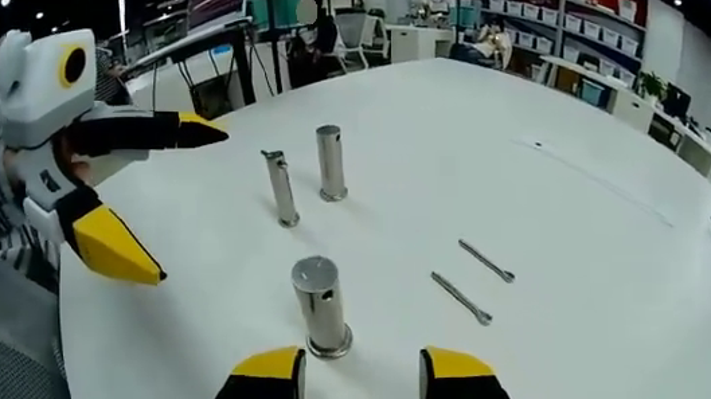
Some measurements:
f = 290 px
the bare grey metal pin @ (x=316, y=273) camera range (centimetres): 11.3
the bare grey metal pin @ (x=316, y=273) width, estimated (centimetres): 1.8
